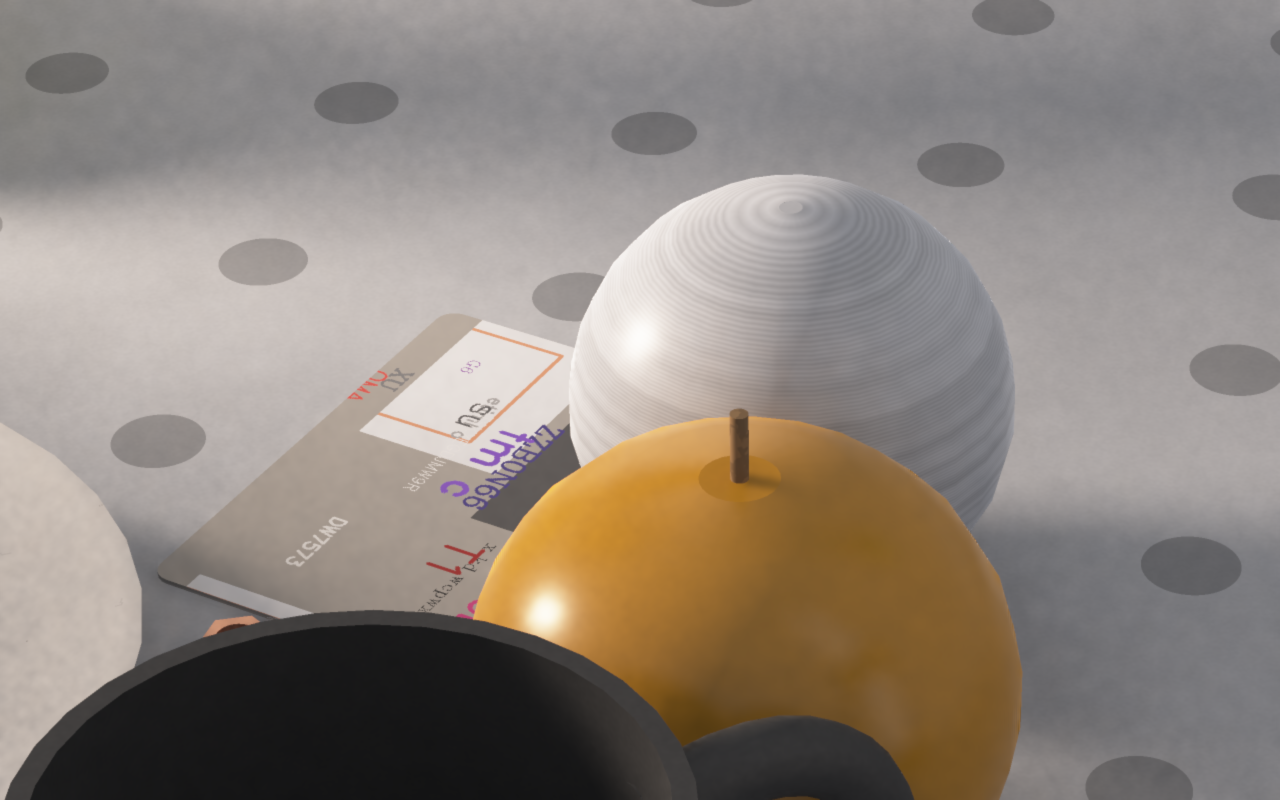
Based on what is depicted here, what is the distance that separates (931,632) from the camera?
0.566 m

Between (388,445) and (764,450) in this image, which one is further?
(388,445)

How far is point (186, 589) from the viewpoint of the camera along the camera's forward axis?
0.674 meters

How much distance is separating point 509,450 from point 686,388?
8.3 centimetres

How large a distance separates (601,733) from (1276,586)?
17.3 centimetres

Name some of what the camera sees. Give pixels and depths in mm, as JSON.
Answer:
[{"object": "card", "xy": [397, 484], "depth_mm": 695}]

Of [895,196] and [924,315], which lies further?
[895,196]

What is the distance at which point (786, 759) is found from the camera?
0.531 m

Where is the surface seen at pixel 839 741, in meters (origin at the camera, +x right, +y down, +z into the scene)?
(0.024, 0.042, 0.536)

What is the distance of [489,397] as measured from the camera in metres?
0.715

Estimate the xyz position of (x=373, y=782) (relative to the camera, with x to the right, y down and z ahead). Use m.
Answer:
(-0.034, 0.048, 0.551)

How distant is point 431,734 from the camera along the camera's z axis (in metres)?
0.546

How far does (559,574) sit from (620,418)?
6.6cm

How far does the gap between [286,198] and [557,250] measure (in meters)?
0.052

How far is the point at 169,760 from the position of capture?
0.538 meters

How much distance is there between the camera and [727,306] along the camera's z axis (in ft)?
2.052

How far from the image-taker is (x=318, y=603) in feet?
2.195

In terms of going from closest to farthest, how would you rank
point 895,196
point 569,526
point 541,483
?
point 569,526
point 541,483
point 895,196
